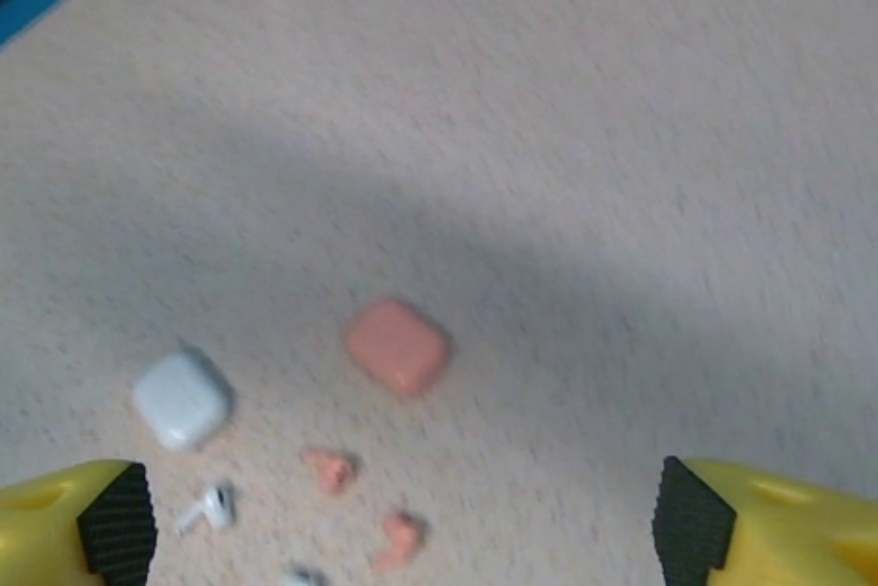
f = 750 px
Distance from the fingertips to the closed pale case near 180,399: 0.366 meters.
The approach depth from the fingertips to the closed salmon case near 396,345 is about 0.284 meters.
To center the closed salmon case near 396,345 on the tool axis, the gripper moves 0.001 meters right and 0.183 meters down.
